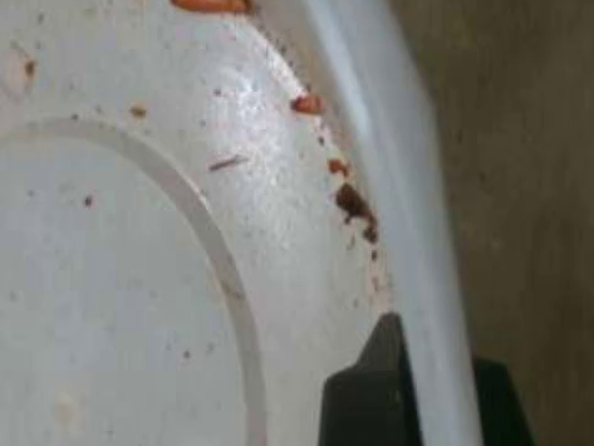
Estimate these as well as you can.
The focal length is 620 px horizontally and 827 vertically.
Q1. I need the actual distance from the spot at (482, 82) to the spot at (525, 303), not the on-screen one.
A1. Best guess: 207mm.

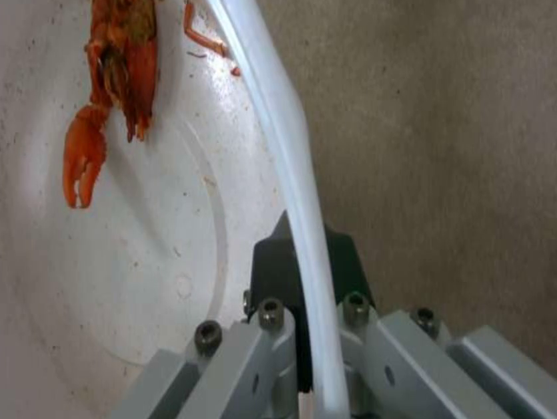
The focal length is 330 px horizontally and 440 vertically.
Q2. I need the actual distance from the spot at (533, 12) to the spot at (484, 287), not the on-screen one.
A2. Best guess: 412mm.

